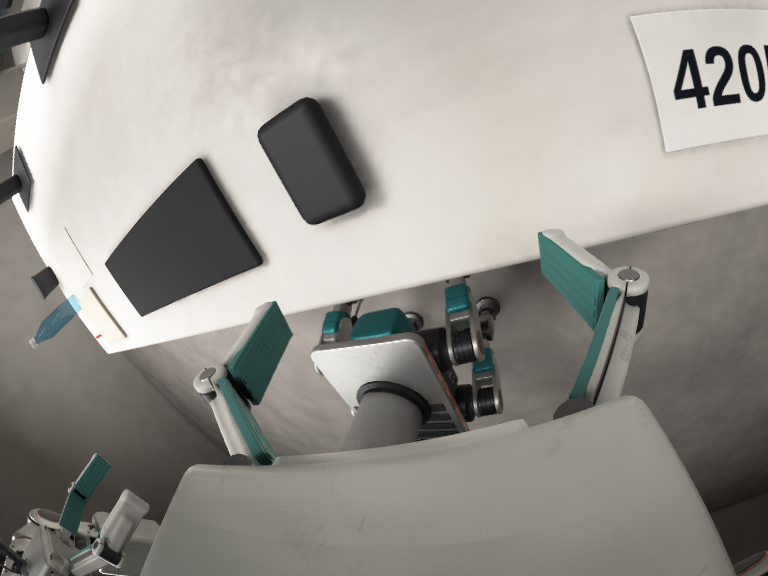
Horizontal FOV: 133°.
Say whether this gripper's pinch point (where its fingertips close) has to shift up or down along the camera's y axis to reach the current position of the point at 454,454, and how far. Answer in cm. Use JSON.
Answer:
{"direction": "down", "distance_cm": 2.8}

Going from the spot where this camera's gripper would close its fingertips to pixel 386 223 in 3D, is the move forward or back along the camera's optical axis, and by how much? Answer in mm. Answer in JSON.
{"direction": "forward", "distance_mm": 130}

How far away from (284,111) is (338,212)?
0.101m

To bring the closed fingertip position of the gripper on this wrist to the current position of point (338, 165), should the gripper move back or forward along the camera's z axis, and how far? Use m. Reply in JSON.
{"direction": "forward", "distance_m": 0.084}

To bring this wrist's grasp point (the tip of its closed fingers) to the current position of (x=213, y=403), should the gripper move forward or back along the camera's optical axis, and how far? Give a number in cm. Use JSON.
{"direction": "back", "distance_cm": 5.4}

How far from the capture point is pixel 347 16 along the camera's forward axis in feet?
0.647

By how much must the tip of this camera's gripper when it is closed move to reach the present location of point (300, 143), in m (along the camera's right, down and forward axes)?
(-0.082, -0.119, 0.078)

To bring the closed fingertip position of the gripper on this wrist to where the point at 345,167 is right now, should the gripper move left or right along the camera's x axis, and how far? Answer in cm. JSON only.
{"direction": "left", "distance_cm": 4.4}

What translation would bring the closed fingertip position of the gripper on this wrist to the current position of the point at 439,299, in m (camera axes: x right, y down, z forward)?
(0.203, 0.046, 1.099)

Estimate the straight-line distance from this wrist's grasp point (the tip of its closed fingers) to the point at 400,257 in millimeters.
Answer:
150

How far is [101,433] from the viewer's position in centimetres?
265.8

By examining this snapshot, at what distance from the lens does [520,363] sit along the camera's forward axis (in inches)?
52.72

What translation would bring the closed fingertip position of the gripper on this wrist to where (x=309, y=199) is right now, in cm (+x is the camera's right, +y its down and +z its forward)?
(-7.8, -7.7, 10.8)

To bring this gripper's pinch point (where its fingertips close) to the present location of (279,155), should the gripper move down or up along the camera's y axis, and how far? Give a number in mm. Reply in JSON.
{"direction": "up", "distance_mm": 114}

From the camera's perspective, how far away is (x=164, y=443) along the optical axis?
3.369m

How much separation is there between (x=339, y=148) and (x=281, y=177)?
2.42 inches

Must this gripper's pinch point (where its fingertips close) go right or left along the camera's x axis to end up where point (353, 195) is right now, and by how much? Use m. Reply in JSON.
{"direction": "left", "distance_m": 0.038}

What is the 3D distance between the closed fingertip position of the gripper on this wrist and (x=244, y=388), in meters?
0.095

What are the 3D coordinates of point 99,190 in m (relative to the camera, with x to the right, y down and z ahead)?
(-0.504, -0.173, 0.413)

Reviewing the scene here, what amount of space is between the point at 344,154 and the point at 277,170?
64mm
